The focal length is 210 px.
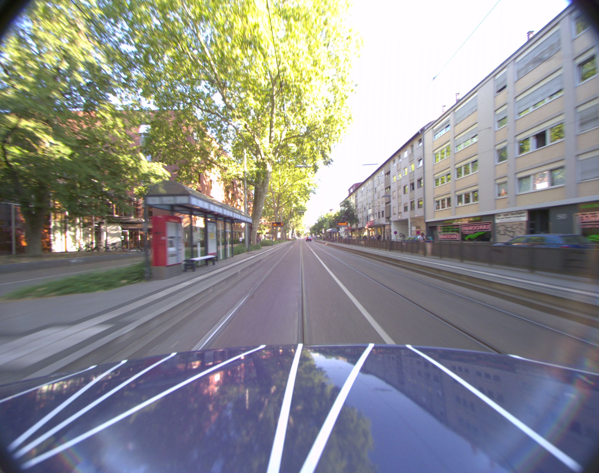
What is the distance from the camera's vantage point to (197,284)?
619 centimetres

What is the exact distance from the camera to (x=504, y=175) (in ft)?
54.3

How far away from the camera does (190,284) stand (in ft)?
20.3

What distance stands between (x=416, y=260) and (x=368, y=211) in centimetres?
4235

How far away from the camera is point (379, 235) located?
46.2 m

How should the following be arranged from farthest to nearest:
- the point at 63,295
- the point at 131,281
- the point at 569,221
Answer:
the point at 569,221, the point at 131,281, the point at 63,295

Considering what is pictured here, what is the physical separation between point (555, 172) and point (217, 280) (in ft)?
69.2

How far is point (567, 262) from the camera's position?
5715 millimetres

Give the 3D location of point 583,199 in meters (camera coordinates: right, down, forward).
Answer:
(16.01, -2.22, 11.90)

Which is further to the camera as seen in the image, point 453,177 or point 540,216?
point 453,177

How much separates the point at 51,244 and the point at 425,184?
41.3 metres

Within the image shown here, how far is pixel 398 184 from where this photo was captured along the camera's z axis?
3495cm

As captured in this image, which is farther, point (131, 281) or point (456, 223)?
point (456, 223)

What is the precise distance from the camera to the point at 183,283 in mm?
6417

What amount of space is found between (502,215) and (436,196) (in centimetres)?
848

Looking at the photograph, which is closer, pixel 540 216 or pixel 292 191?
pixel 540 216

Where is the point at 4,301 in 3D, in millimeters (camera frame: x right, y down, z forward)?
(-7342, 1547, 5215)

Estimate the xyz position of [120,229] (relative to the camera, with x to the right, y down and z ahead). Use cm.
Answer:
(-2172, -116, 2533)

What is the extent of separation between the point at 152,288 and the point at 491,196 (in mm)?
23962

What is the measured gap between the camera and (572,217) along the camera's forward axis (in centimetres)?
1254

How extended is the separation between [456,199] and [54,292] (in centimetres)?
2834

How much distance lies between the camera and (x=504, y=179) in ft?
54.8

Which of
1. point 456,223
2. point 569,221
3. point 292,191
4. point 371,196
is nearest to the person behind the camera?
point 569,221
